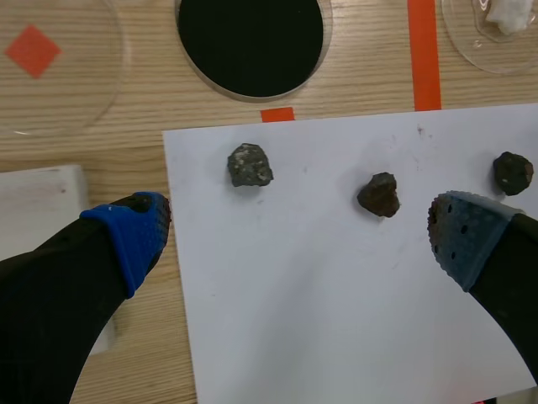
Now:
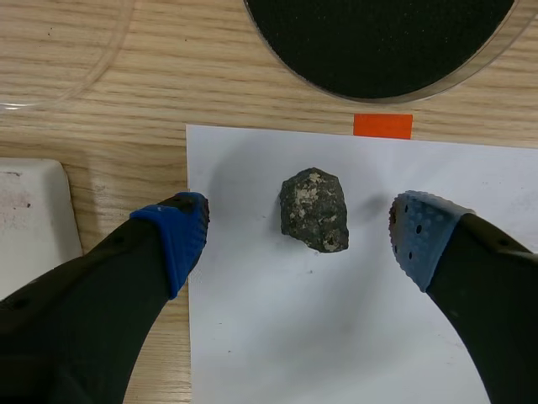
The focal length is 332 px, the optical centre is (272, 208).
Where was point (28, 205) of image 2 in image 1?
[63, 191]
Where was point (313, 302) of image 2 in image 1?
[265, 240]
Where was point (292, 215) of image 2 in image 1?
[236, 167]
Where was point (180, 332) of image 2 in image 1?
[174, 289]
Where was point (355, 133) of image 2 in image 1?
[263, 121]
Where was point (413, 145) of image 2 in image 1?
[297, 123]
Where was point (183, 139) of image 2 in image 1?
[161, 140]
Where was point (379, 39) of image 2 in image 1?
[262, 70]
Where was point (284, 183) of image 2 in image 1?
[228, 157]
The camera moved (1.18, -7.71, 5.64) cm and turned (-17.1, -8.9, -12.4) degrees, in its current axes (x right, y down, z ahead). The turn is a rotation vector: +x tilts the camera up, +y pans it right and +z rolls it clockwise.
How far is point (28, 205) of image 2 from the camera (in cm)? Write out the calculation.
Match in image 1: (63, 191)
Lens distortion: small
With the camera's turn undone = (63, 191) rotated by (17.1, 8.9, 12.4) degrees = (135, 53)
Shift in y = 53 - 205 = -152 px
Pixels from centre = 53 - 208 = -155 px
Depth = (focal length × move down - pixels from centre × move ahead) / shift = (332 × (-7.71) - (-155) × 5.64) / (-152) = (-2559.72 - (-874.2)) / (-152) = -1685.52 / (-152) = 11.1 cm
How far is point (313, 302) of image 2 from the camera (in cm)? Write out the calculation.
Match in image 1: (265, 240)
Lens distortion: small
With the camera's turn undone = (265, 240) rotated by (17.1, 8.9, 12.4) degrees = (321, 144)
Shift in y = 144 - 302 = -158 px
Pixels from centre = 144 - 208 = -64 px
Depth = (focal length × move down - pixels from centre × move ahead) / shift = (332 × (-7.71) - (-64) × 5.64) / (-158) = (-2559.72 - (-360.96)) / (-158) = -2198.76 / (-158) = 13.9 cm
